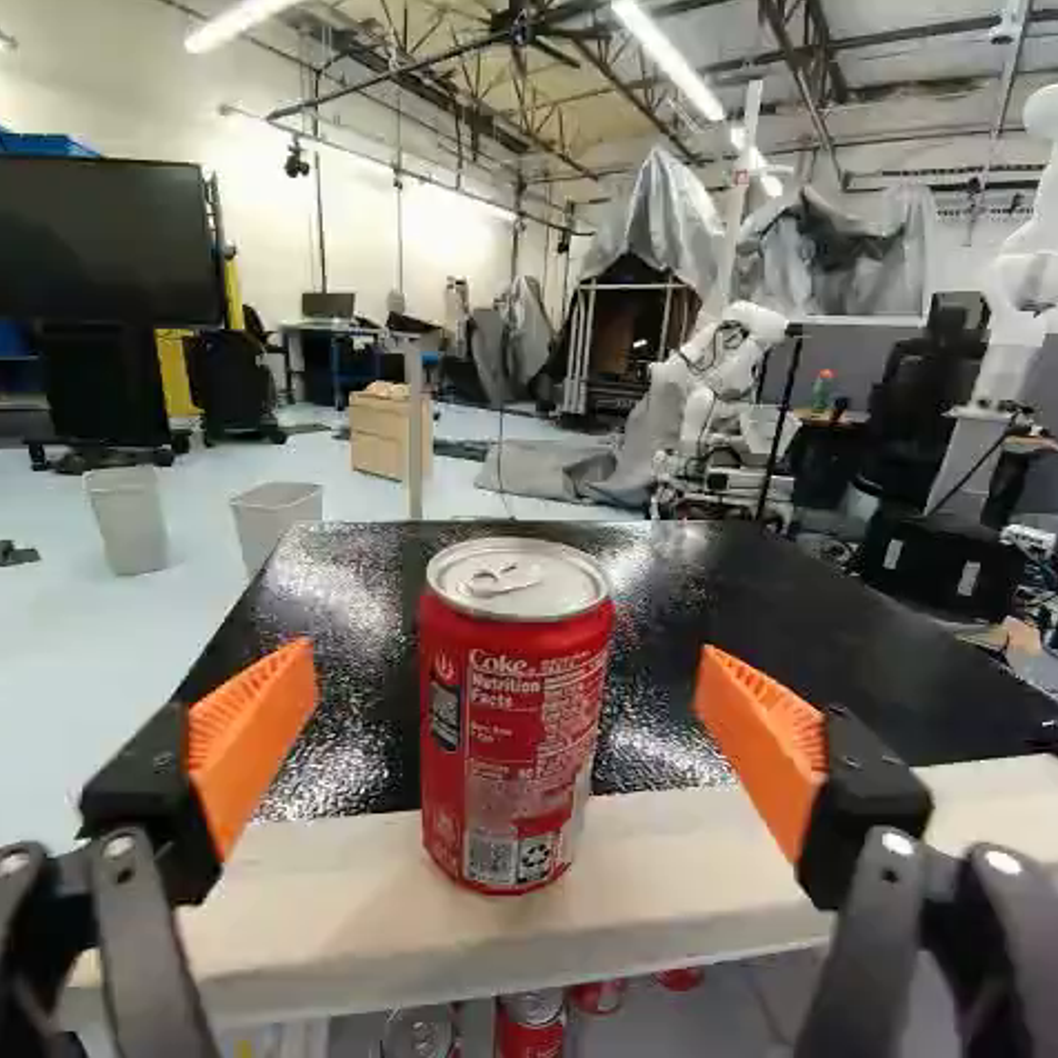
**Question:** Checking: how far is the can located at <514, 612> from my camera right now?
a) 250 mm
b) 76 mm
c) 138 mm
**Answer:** c

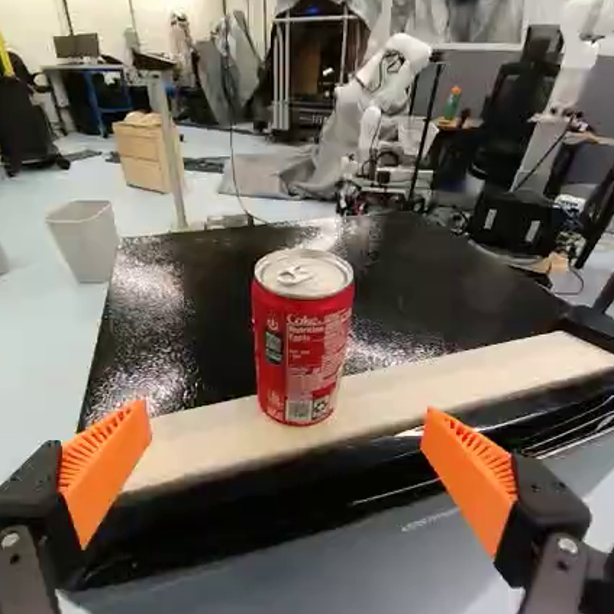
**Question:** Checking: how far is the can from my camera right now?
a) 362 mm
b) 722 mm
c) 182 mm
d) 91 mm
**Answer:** c

